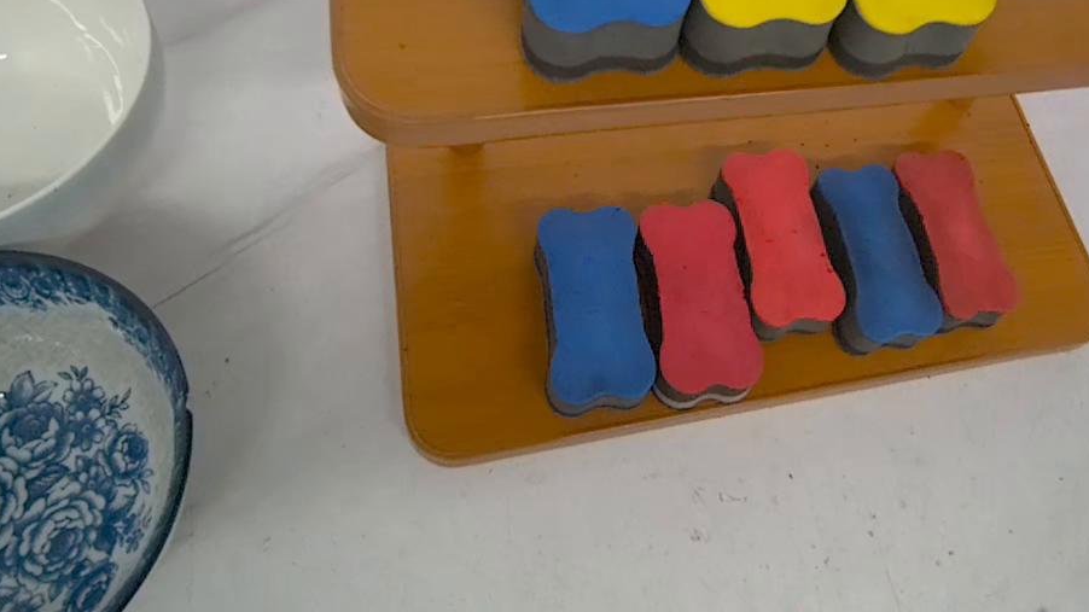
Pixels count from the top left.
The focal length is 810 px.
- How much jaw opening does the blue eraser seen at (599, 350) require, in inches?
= 1.3
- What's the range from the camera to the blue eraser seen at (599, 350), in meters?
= 0.279
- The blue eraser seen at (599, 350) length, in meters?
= 0.067
